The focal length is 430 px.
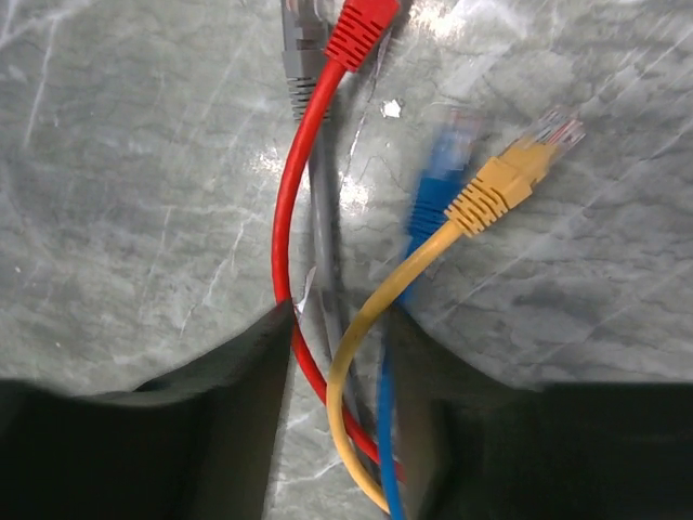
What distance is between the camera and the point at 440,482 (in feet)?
0.201

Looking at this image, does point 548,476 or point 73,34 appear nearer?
point 548,476

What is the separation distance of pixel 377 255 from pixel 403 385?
68 millimetres

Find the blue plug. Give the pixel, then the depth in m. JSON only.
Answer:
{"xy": [449, 152], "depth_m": 0.136}

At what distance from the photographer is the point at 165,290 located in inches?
7.57

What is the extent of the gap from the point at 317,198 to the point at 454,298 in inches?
2.39

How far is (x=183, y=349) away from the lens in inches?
7.95

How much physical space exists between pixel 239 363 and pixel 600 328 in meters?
0.119

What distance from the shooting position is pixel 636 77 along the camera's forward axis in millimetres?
115

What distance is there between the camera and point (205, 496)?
0.068 meters

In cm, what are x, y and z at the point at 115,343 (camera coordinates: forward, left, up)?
(21.5, 12.2, -4.4)

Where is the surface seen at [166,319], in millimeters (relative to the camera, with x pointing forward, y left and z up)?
(198, 88, -29)

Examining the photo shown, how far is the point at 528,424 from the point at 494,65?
11.7 centimetres

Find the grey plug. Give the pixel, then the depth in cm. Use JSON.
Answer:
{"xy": [299, 49], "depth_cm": 13.7}

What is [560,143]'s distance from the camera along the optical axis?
125mm

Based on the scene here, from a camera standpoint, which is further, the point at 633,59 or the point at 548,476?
the point at 633,59

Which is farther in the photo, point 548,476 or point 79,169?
point 79,169

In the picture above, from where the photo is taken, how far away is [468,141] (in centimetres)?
13.3

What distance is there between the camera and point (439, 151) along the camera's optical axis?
0.137 meters
